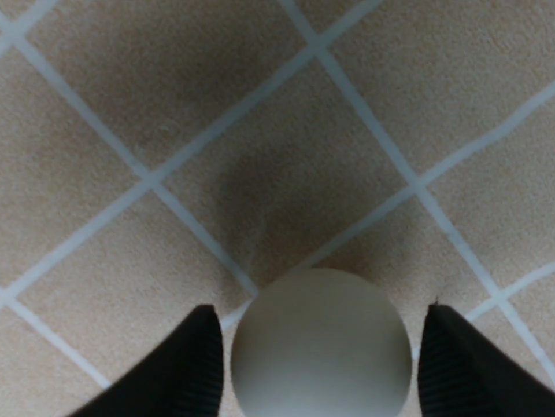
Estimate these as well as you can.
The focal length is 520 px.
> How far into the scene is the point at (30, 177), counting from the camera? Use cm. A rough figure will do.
12 centimeters
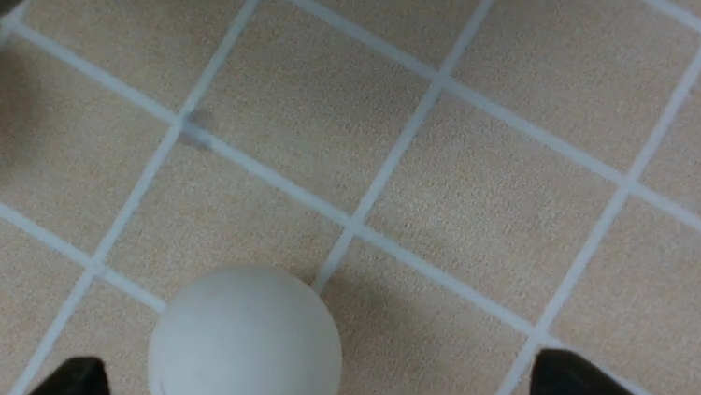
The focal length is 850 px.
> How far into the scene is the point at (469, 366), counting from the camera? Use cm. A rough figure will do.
20 centimeters
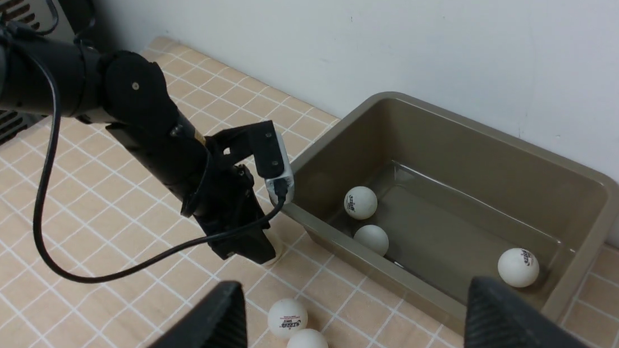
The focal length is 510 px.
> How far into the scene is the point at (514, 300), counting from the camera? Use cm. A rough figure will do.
10 centimeters
